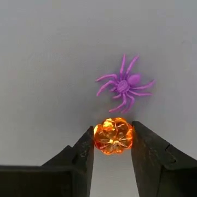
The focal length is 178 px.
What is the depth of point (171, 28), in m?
0.101
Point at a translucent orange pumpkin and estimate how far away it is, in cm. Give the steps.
Location: (113, 136)
Opposite edges: (113, 118), (113, 153)
Apparent span = 153 - 118 = 35 px
True span ≈ 2.0 cm
Distance = focal length * true span / apparent span = 178 * 2.0 / 35 = 10.2 cm
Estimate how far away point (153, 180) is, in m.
0.061
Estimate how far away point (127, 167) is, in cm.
11.6
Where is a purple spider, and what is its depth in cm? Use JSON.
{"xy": [125, 85], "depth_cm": 10.5}
